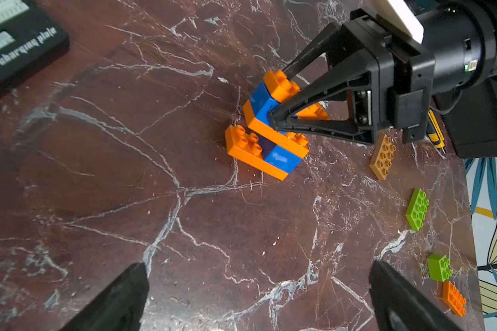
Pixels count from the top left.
Prompt: need to line the fingers up with the lime-green brick at pixel column 415, row 212, which way, left or right?
A) left
B) right
Response: B)

